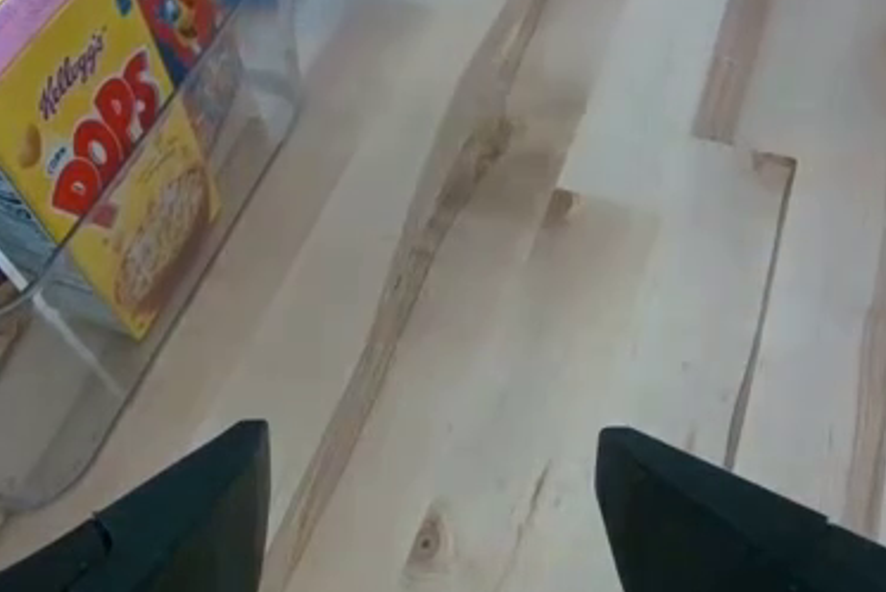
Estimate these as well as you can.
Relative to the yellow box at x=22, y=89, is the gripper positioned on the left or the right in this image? right
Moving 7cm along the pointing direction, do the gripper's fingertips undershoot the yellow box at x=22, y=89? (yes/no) yes
